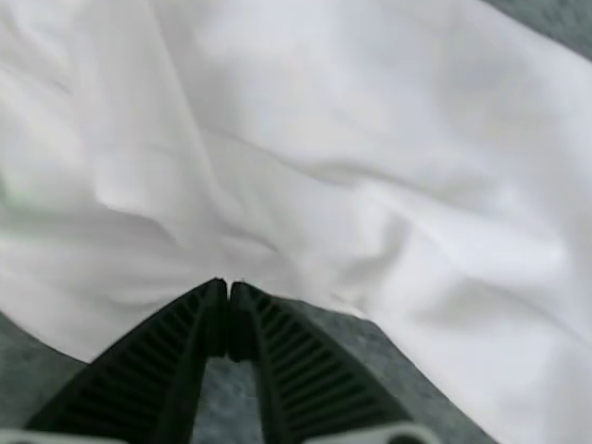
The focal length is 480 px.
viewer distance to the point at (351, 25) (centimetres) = 19.4
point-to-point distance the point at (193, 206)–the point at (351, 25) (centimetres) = 10.0
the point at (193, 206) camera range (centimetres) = 15.6
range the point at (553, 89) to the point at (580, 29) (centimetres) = 3.1
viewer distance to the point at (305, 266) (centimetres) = 15.7
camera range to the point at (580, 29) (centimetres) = 19.5
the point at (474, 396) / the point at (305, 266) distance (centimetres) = 6.5
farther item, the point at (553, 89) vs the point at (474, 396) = point at (553, 89)
